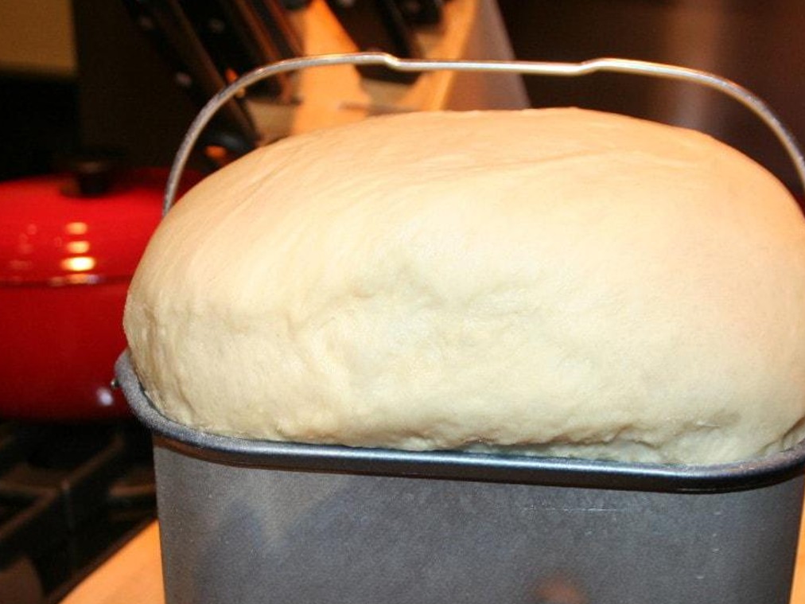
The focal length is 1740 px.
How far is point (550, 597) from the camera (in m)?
0.537
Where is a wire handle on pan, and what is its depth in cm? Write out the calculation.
Position in the image: (503, 66)
Edge pixels: (217, 93), (791, 134)
Span in pixels = sqrt((791 - 217)^2 + (134 - 93)^2) = 575 px
Physical span ≈ 19.5 cm
Distance from the camera = focal length * physical span / span in pixels = 1740 * 19.5 / 575 = 59.0 cm
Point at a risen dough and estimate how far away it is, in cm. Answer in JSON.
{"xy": [488, 294], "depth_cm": 51.7}
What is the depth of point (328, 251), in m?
0.531
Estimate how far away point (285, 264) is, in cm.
53.5
